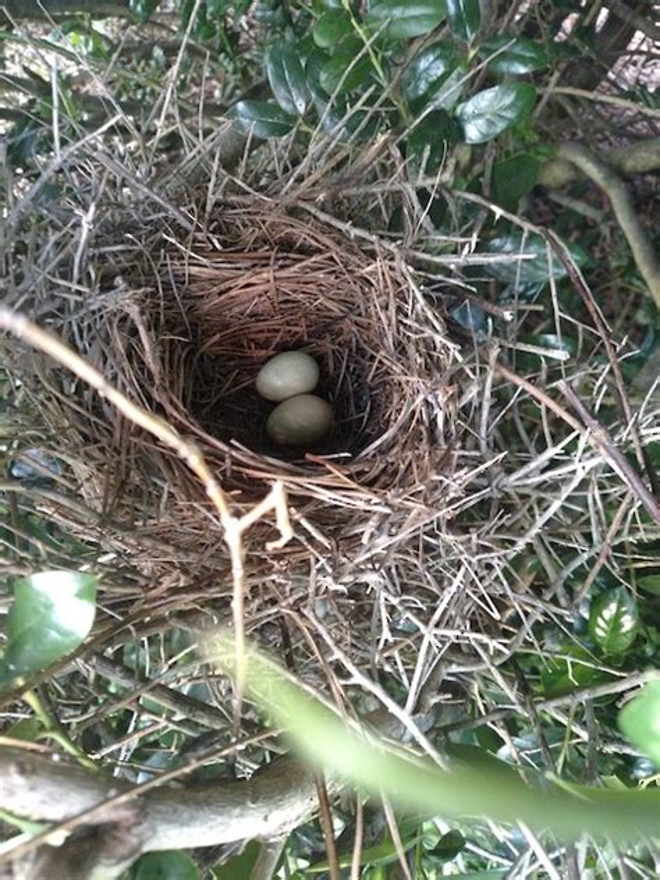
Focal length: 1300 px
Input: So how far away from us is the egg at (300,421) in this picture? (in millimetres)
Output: roughly 543mm
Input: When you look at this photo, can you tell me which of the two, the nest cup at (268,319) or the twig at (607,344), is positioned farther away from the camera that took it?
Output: the nest cup
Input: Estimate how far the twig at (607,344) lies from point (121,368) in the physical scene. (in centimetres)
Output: roughly 17.4cm
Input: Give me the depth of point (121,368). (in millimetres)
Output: roughly 473mm
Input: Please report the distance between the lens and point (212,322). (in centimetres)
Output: roughly 54.0cm
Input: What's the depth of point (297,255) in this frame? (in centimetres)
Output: roughly 51.3cm
